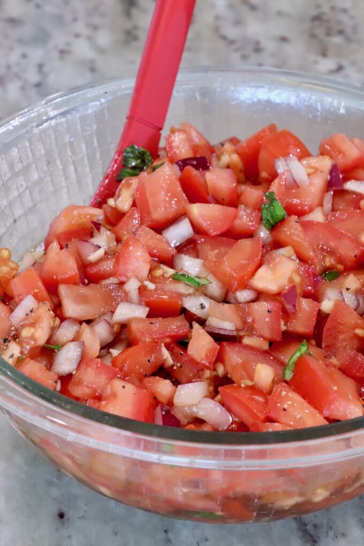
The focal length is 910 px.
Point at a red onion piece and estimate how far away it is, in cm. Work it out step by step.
Pixel: (194, 163)
Edge pixels: (174, 163), (208, 163)
Span in pixels = 208 - 174 = 34 px
Real span ≈ 1.5 cm
Depth = focal length * real span / span in pixels = 910 * 1.5 / 34 = 40.1 cm
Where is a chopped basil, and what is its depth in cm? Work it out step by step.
Pixel: (294, 360)
Edge pixels: (284, 378), (306, 342)
Span in pixels = sqrt((306 - 284)^2 + (378 - 342)^2) = 42 px
Real span ≈ 1.6 cm
Depth = focal length * real span / span in pixels = 910 * 1.6 / 42 = 34.7 cm
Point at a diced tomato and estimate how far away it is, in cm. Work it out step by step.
Pixel: (90, 300)
Edge pixels: (61, 303), (127, 296)
Span in pixels = sqrt((127 - 61)^2 + (303 - 296)^2) = 66 px
Real span ≈ 2.7 cm
Depth = focal length * real span / span in pixels = 910 * 2.7 / 66 = 37.2 cm
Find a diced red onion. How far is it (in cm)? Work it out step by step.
Pixel: (213, 413)
Edge pixels: (198, 403), (229, 424)
Span in pixels = sqrt((229 - 198)^2 + (424 - 403)^2) = 37 px
Real span ≈ 1.4 cm
Depth = focal length * real span / span in pixels = 910 * 1.4 / 37 = 34.4 cm
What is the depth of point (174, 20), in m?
0.415
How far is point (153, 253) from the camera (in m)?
0.386
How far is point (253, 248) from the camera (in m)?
0.376
